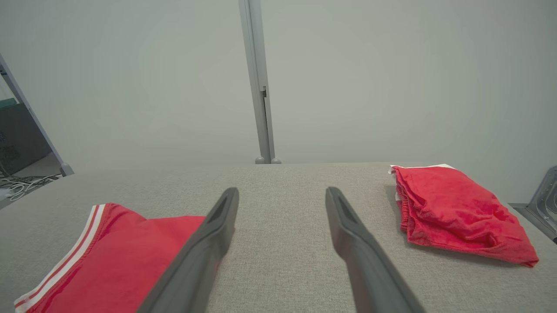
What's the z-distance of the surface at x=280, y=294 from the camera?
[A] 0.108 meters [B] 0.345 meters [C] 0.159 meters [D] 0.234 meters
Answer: [D] 0.234 meters
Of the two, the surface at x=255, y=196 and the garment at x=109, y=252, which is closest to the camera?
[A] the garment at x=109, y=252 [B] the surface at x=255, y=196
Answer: [A] the garment at x=109, y=252
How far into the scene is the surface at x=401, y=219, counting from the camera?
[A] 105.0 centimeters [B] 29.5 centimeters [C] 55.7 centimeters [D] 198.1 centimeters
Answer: [B] 29.5 centimeters
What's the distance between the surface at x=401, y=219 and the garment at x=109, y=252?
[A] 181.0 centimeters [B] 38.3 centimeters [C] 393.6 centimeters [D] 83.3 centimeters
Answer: [B] 38.3 centimeters
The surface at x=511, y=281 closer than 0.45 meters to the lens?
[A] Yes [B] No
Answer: [A] Yes
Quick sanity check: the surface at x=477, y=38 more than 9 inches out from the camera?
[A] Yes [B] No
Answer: [A] Yes
